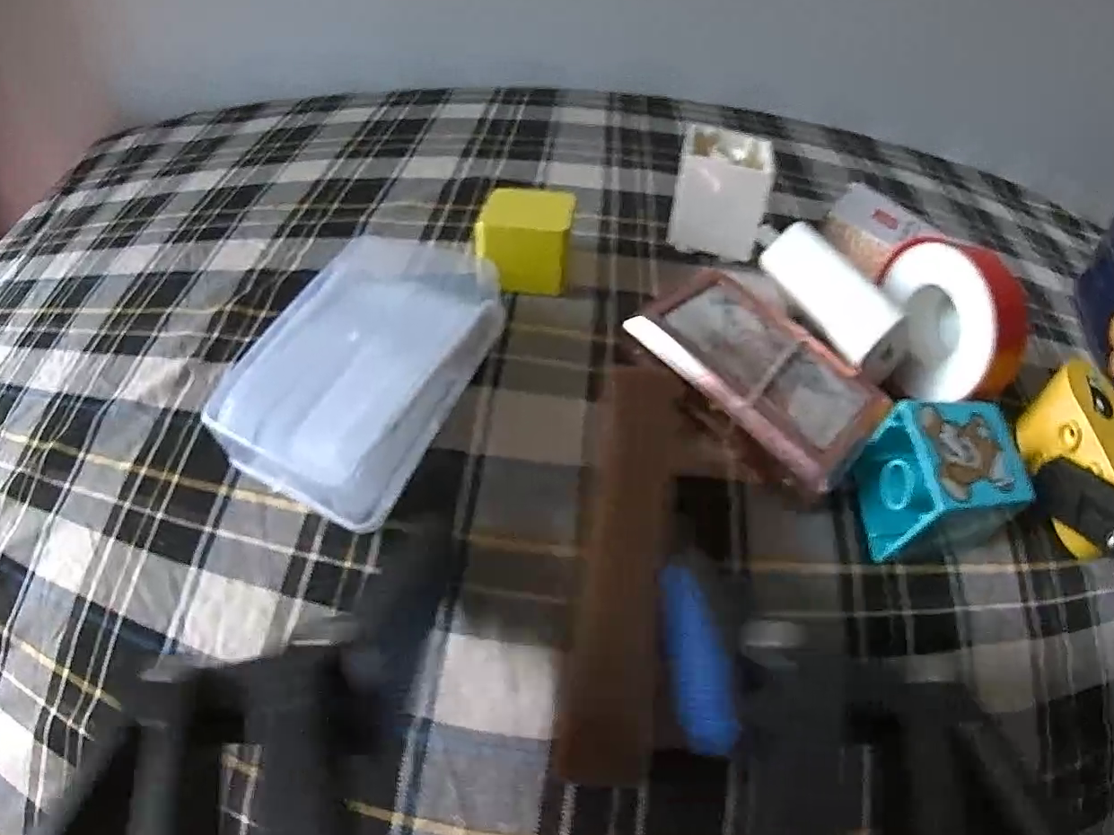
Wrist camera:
Flicking between left and right images of a stereo camera here, which would appear to jump more: the teal block at (937,473) or the yellow cube at (523,225)?

the teal block

If a function returns true when its first argument is nearer the camera, does `check(the yellow cube at (523,225), the teal block at (937,473))` return true?

no

